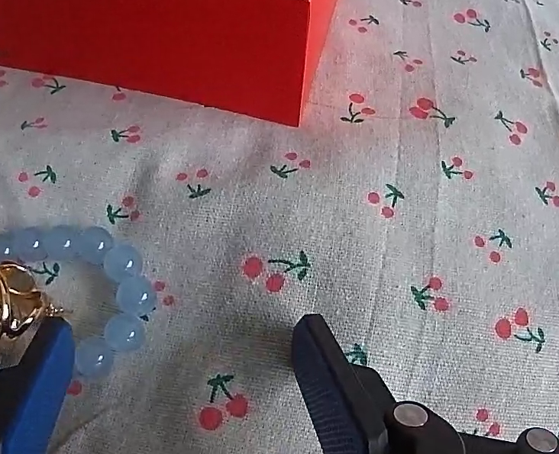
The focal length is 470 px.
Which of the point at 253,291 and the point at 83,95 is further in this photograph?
the point at 83,95

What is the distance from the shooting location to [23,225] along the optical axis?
0.140m

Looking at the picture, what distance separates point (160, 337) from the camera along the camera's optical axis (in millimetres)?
127

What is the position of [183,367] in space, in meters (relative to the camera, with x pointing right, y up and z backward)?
(-0.025, -0.039, -0.123)

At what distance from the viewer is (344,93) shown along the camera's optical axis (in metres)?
0.176

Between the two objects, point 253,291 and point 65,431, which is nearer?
point 65,431

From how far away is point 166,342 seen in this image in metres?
0.126

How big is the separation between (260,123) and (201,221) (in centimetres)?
4.5

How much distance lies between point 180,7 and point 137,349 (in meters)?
0.103

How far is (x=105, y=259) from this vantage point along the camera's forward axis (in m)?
0.136

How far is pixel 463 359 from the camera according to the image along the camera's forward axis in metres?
0.127

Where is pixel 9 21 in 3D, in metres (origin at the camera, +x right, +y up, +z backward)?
(-0.104, 0.082, -0.150)

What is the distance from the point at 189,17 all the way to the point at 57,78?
0.259 feet

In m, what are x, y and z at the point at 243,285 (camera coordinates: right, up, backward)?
(-0.010, -0.017, -0.135)

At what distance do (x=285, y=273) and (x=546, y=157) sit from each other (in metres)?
0.115

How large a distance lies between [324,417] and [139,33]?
0.130 m

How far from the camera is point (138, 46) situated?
5.92 inches

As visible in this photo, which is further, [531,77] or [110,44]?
[531,77]

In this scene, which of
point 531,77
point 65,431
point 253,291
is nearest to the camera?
point 65,431

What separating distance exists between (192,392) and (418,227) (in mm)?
84

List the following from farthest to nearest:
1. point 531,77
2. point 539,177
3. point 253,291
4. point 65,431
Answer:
point 531,77
point 539,177
point 253,291
point 65,431

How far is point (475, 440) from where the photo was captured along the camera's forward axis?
3.06 inches

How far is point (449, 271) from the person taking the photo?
0.138m
